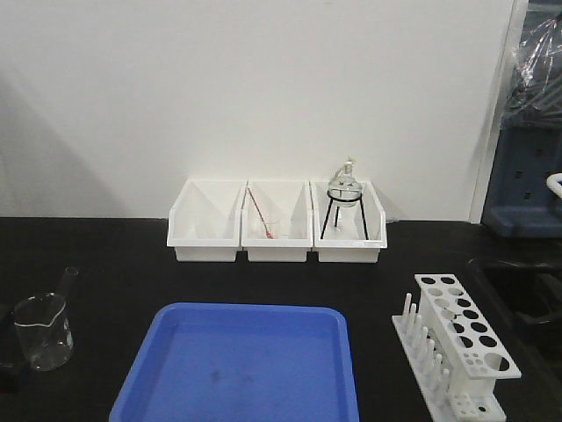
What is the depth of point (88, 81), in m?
1.018
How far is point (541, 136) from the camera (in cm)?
101.7
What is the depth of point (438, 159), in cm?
108.2
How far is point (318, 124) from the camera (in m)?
1.045
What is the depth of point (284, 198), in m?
1.113
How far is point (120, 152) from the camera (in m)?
1.087
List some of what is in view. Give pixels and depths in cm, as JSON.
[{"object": "red glass thermometer", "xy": [267, 231], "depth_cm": 104.1}, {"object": "blue plastic tray", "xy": [193, 350], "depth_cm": 72.6}, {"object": "plastic bag of pegs", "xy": [535, 101], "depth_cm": 92.0}, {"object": "glass flask on tripod", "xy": [345, 190], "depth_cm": 100.5}]
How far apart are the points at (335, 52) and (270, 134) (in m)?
0.240
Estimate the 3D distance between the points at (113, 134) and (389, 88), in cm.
67.9
